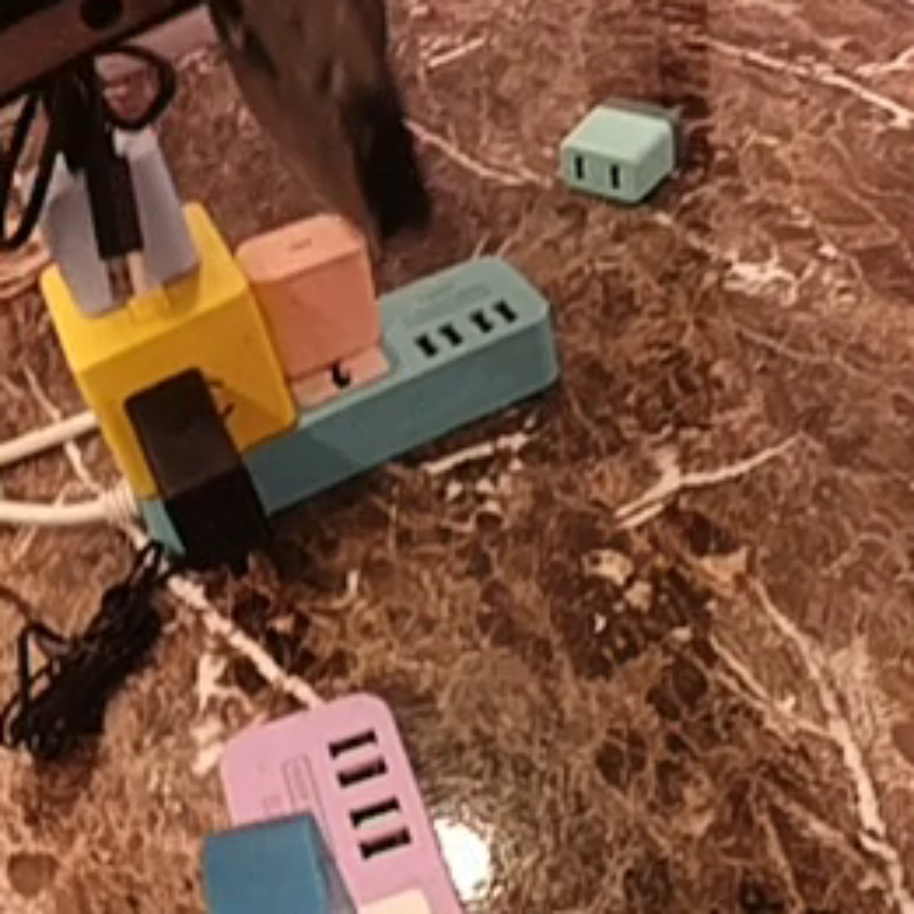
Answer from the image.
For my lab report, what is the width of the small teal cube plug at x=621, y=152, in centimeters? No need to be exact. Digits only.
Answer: 5
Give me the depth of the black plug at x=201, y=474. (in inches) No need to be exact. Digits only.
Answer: 12
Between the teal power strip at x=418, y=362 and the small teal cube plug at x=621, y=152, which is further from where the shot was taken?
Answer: small teal cube plug
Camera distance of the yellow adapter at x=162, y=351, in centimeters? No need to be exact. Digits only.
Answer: 34
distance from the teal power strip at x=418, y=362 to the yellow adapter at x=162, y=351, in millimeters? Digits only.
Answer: 96
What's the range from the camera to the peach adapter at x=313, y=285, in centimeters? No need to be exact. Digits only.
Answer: 38
